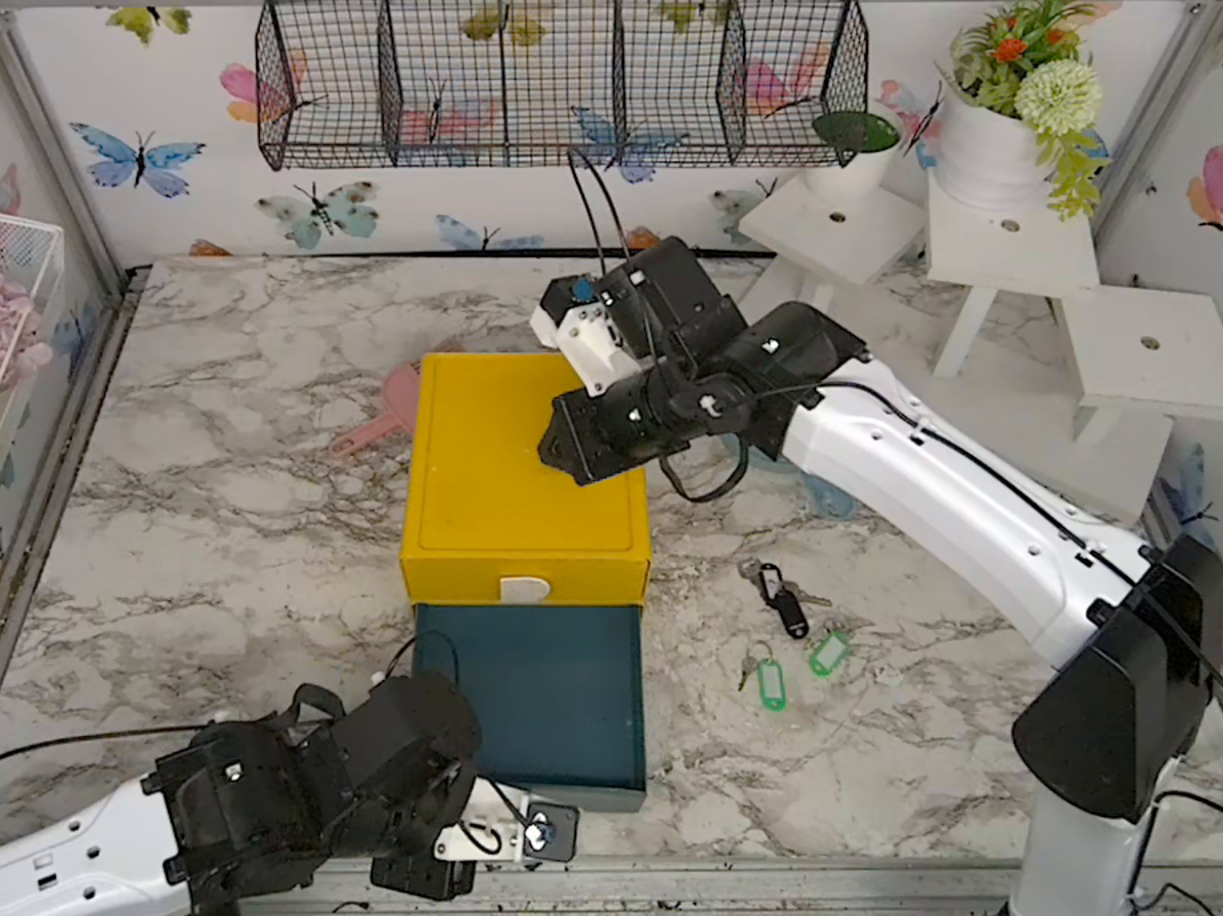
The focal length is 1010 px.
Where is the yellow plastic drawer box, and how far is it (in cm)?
(499, 522), 76.3 cm
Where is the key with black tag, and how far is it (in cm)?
(790, 603), 95.9 cm
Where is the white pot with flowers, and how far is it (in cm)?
(1020, 126), 86.6 cm
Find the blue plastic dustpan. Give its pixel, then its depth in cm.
(838, 508), 100.7 cm
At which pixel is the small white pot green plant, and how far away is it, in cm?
(854, 144), 103.6 cm
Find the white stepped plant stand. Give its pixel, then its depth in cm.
(978, 254), 94.0 cm
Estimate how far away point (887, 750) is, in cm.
87.5
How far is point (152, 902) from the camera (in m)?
0.487
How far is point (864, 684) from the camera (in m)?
0.911
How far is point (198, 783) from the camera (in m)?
0.528
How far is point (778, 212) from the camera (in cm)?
108.6
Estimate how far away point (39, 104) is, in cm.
105.4
